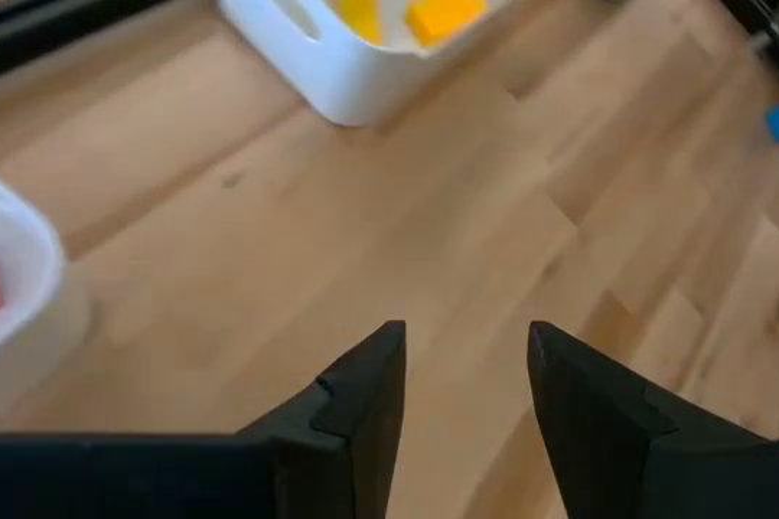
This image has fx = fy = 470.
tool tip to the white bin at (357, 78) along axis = 16.5 cm
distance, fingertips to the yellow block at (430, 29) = 27.7 cm
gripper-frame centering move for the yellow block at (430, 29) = 1.2 cm to the left, then 9.8 cm up
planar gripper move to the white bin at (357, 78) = 5.0 cm to the left, then 6.3 cm up
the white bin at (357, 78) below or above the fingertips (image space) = above
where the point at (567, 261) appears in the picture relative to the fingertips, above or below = above
